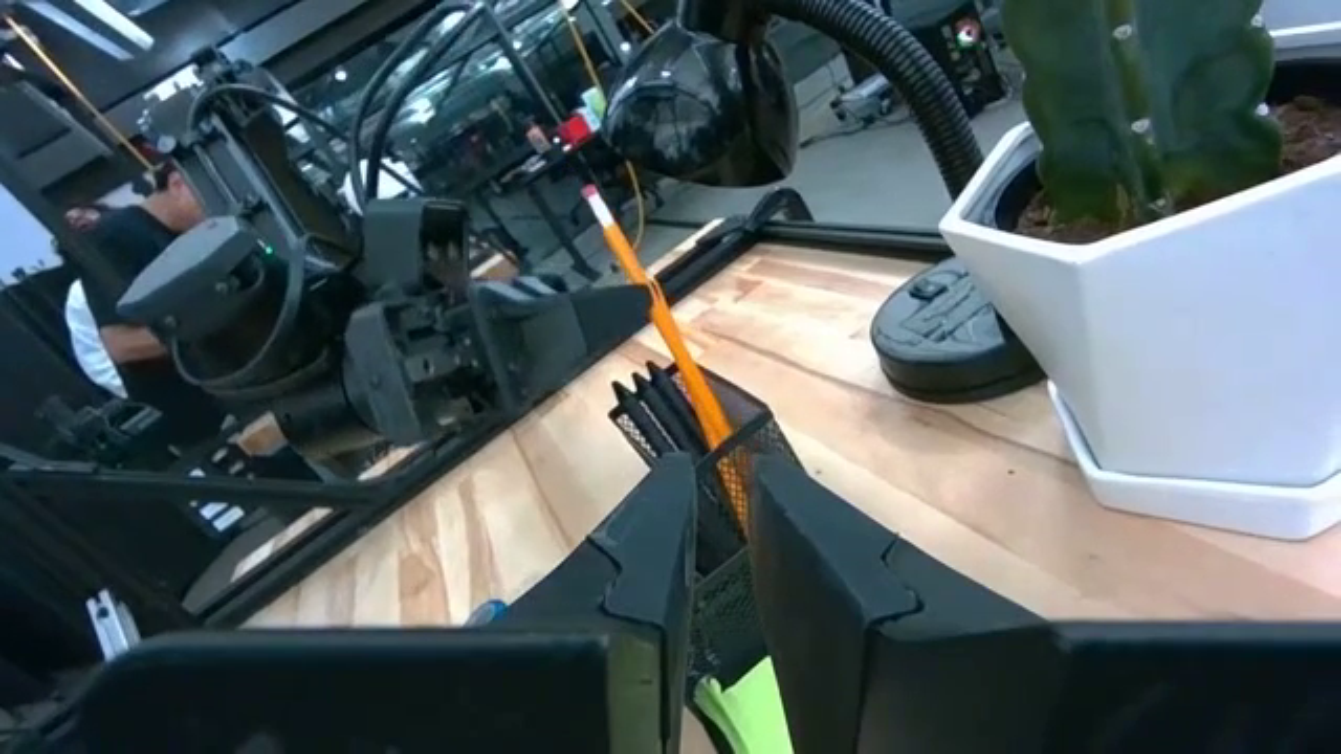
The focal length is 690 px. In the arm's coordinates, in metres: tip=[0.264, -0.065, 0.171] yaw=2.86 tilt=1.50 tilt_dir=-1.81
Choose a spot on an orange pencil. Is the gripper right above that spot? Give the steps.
Orange pencil: at (688, 373)
Going straight down, the gripper lands: below the picture
Error right in the picture ≈ -0.040 m
Error up in the picture ≈ 0.197 m
Picture right, in the arm's axes = (cos(yaw), sin(yaw)) = (cos(2.86), sin(2.86)) = (-0.961, 0.278)
Picture up, in the arm's axes = (-sin(yaw), cos(yaw)) = (-0.278, -0.961)
Move = error right * picture right + error up * picture up = -0.040 * (-0.961, 0.278) + 0.197 * (-0.278, -0.961) = (-0.016, -0.200) m
Target = tip + move = (0.264, -0.065) + (-0.016, -0.200) = (0.248, -0.265) m
Distance to move = sqrt((-0.016)^2 + (-0.200)^2) = 0.201 m
Lined up (within 0.02 m)? 0.201 >= 0.02, so no
